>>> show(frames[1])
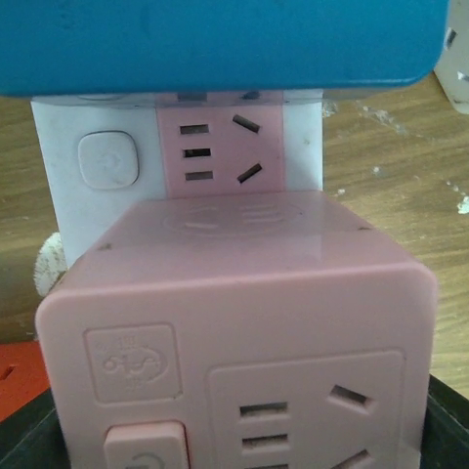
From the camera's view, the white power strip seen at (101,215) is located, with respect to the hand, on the left.
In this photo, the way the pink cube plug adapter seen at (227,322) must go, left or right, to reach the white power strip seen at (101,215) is left.
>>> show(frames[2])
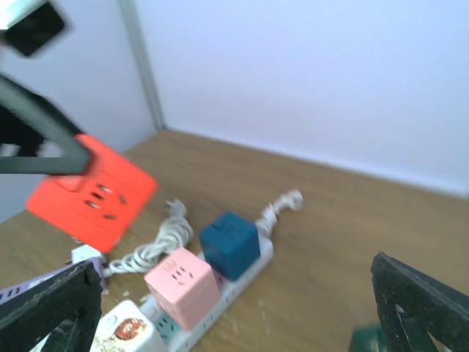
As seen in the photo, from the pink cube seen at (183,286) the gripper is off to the right.
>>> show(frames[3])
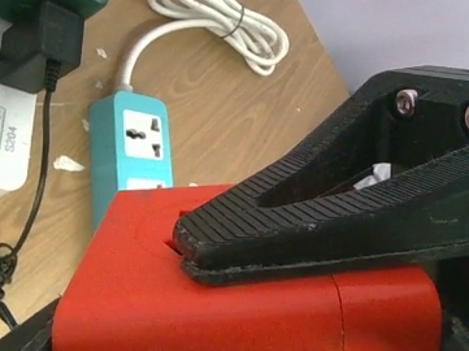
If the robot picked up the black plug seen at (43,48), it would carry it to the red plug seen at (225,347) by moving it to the right in the frame.
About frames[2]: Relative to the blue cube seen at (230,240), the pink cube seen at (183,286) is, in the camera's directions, 0.050 meters left, 0.040 meters down and 0.051 meters back.
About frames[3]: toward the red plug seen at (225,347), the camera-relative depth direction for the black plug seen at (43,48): closer
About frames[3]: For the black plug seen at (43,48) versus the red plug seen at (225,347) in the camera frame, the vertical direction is up.
